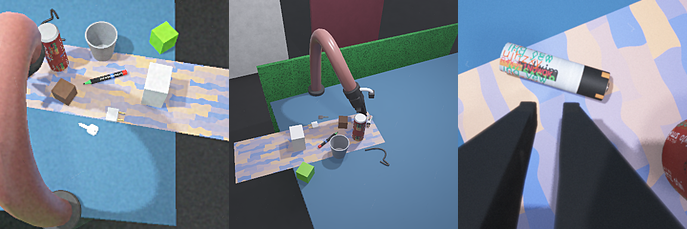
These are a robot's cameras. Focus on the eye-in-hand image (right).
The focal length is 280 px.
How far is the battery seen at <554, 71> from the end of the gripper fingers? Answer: 4.3 centimeters
